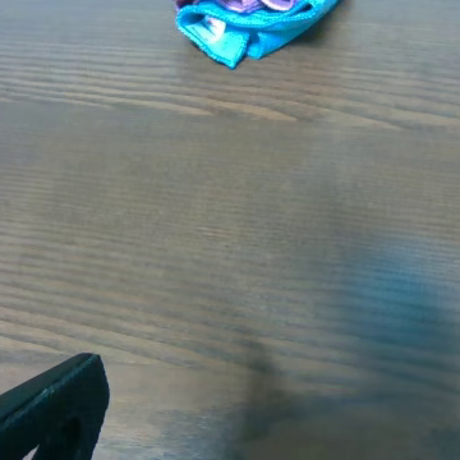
The gap between the jaw tips and the cloth near column 229, row 33 is about 11.9 in.
